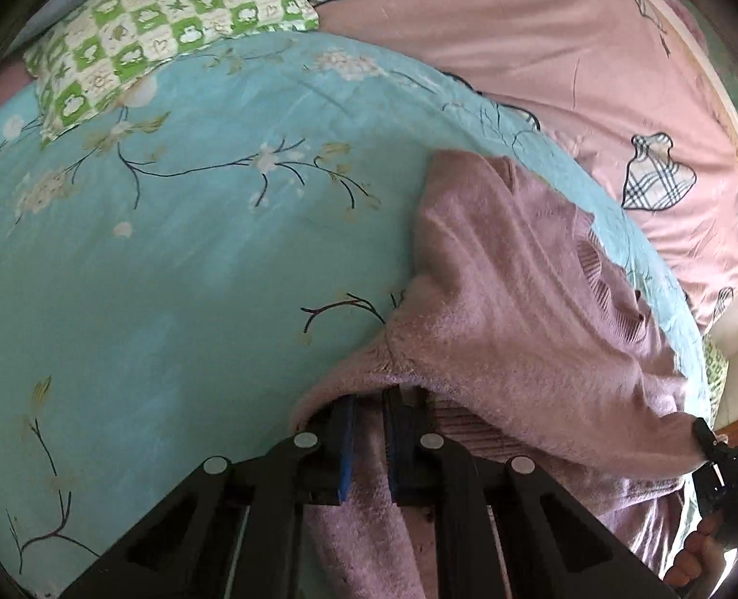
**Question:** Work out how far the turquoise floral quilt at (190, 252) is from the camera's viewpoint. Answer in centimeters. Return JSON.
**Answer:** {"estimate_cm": 13.8}

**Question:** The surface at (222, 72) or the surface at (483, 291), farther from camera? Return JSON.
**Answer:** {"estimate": "surface at (222, 72)"}

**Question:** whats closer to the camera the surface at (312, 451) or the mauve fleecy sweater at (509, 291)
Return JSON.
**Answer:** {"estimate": "surface at (312, 451)"}

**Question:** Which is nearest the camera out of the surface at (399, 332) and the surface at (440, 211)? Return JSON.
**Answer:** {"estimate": "surface at (399, 332)"}

